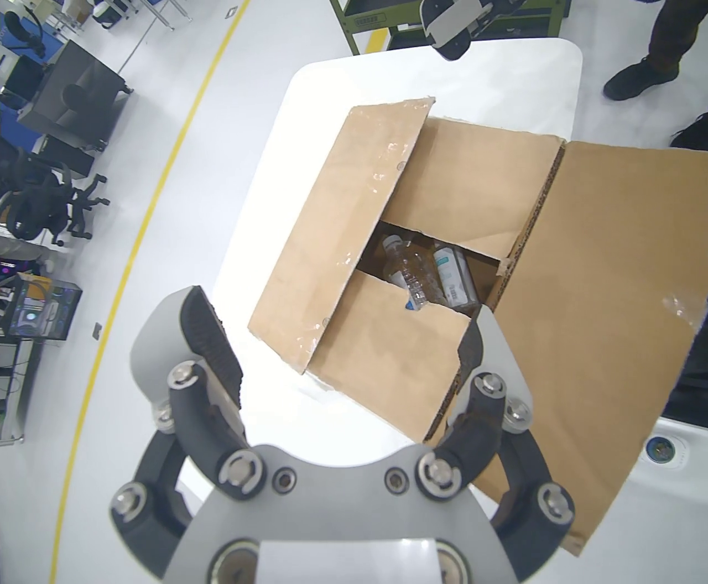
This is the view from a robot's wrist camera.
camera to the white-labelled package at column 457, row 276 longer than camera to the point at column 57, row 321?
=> nope
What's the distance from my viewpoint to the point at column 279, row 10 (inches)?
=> 72.2 in
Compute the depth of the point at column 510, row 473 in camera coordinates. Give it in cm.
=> 7.6 cm
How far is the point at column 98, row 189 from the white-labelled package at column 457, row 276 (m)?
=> 3.376 m
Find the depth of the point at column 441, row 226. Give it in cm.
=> 28.9 cm
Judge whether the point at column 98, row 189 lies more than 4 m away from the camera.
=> nope
